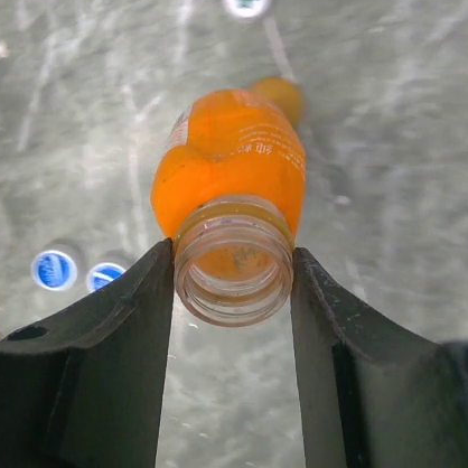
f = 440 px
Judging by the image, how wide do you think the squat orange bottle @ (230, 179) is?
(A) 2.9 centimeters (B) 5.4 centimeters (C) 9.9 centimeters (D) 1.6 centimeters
B
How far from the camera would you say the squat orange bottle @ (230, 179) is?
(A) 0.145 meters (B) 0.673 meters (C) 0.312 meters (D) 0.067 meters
A
